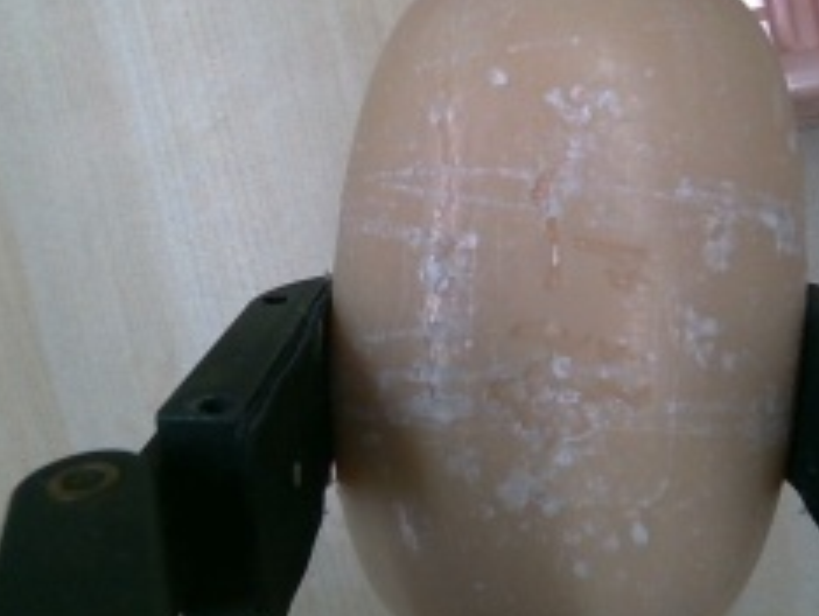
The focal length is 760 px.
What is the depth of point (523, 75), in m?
0.075
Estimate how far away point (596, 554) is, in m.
0.075
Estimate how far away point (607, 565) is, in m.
0.075
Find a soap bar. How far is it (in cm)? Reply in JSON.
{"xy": [568, 264], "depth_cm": 7.3}
